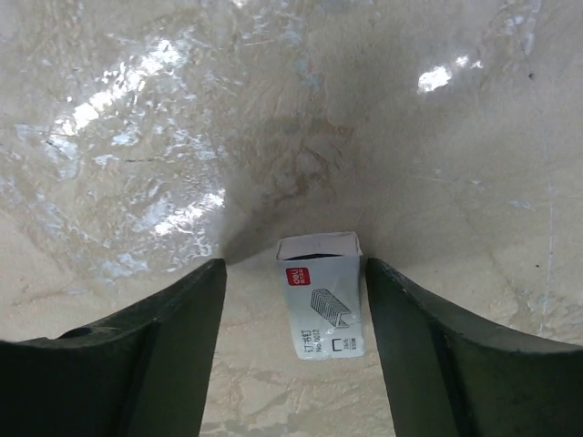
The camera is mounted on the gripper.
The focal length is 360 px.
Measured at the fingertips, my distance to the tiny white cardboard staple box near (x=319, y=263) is 0.02 m.
